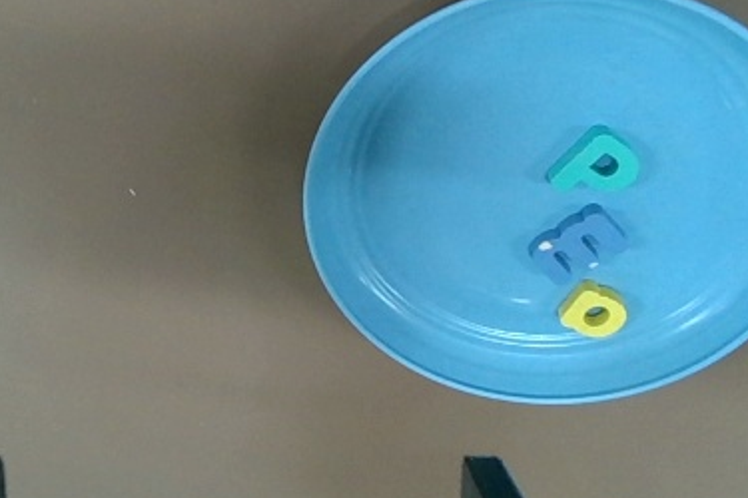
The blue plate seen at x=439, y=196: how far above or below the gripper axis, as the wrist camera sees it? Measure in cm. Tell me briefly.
Shift 4.1 cm up to line up.

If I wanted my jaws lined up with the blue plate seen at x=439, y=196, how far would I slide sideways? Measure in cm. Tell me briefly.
Roughly 7.6 cm to the right for the blue plate seen at x=439, y=196.

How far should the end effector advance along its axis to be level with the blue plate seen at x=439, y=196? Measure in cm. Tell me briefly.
17.0 cm more.

